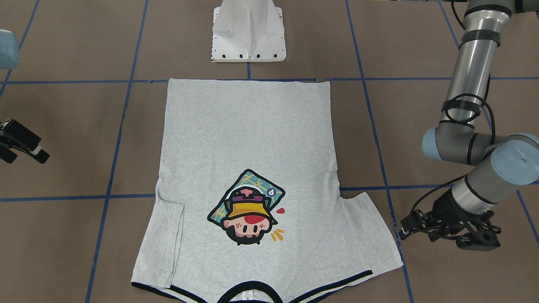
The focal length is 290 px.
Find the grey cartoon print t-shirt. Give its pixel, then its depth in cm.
(249, 205), 81.1 cm
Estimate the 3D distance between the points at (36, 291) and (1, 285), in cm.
8.5
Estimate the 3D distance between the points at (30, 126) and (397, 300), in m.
1.153
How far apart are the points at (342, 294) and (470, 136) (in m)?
0.480
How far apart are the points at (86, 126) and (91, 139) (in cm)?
4.8
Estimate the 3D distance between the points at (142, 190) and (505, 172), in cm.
83.7
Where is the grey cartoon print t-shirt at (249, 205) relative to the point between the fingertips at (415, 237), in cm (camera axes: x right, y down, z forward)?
-42.6, -6.6, 7.6
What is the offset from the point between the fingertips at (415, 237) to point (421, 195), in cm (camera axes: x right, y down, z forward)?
7.4, -9.0, 11.4
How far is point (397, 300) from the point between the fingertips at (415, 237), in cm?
16.4
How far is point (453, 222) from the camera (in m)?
0.617
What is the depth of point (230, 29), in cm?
104.3
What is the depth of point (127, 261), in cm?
74.4
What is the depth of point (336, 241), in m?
0.782
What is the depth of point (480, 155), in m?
0.626
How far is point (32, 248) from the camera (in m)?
0.749
